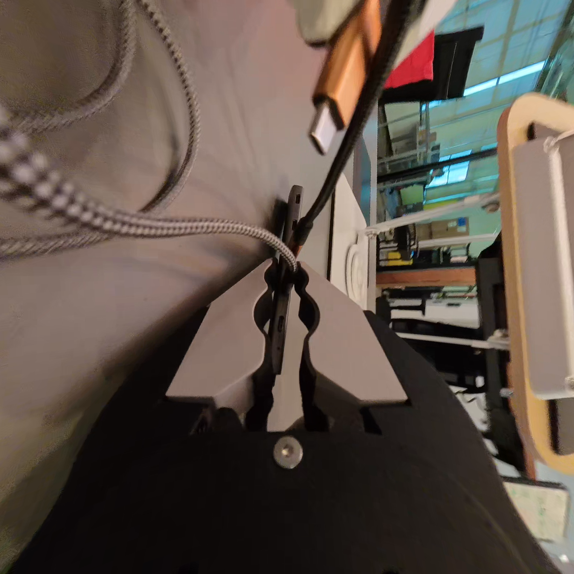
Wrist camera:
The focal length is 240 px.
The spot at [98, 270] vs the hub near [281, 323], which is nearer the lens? I'd say the spot at [98, 270].
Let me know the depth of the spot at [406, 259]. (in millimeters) It's 2082 millimeters away.
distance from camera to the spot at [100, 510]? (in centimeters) 4 centimeters, roughly.
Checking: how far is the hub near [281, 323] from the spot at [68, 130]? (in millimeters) Looks like 106 millimeters.
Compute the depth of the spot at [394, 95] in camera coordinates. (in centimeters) Estimated at 115 centimeters.
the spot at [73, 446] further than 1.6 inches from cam yes
